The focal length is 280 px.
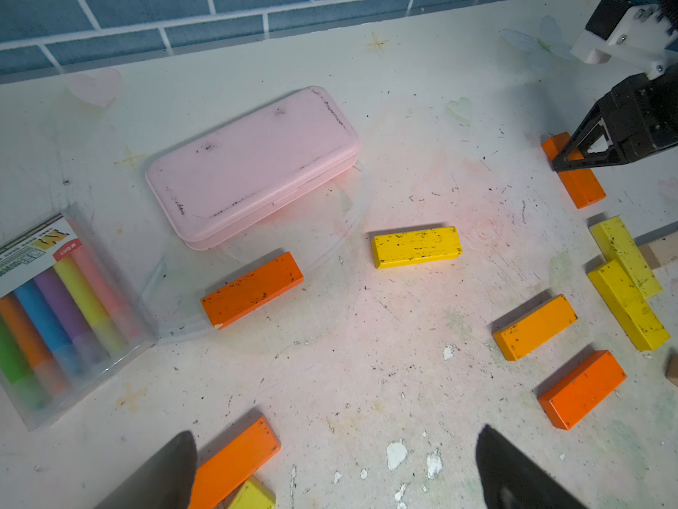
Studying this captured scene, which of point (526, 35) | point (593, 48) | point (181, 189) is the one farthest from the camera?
point (526, 35)

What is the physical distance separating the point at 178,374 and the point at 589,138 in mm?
453

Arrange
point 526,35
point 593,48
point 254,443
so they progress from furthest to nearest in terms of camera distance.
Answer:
1. point 526,35
2. point 593,48
3. point 254,443

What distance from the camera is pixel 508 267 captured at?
311mm

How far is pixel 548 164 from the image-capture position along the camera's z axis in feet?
1.18

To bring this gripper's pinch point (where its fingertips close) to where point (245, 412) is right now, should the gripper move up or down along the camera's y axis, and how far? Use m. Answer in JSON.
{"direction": "down", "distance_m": 0.071}

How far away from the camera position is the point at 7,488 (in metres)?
0.20

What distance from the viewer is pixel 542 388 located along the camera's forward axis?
0.28 meters

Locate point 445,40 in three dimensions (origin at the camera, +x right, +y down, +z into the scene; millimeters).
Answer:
(144, -270, 403)

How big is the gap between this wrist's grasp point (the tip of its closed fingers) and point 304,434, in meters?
0.17

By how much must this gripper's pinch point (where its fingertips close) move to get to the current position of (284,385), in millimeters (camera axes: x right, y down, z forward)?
(-48, 53, 154)

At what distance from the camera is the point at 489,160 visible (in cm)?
35.1

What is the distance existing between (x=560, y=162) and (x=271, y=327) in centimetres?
37.0

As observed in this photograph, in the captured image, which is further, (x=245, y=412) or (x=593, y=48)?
(x=593, y=48)

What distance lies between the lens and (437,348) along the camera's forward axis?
10.79 inches

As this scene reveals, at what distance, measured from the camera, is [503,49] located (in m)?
0.41

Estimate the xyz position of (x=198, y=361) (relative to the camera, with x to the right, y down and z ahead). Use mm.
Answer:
(-122, 87, 243)

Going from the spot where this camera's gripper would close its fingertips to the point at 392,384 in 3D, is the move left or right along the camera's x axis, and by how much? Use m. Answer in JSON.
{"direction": "right", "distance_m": 0.050}

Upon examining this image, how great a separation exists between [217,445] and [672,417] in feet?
1.46

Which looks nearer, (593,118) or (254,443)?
(254,443)

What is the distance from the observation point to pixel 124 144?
0.30 m

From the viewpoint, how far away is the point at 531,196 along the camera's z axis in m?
0.34

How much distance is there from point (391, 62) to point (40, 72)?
1.324 ft

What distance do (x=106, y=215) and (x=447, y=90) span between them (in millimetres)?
406

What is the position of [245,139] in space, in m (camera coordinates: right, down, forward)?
(-0.091, -0.103, 0.282)

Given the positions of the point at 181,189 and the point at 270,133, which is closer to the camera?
the point at 181,189

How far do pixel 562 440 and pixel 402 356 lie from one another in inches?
6.66
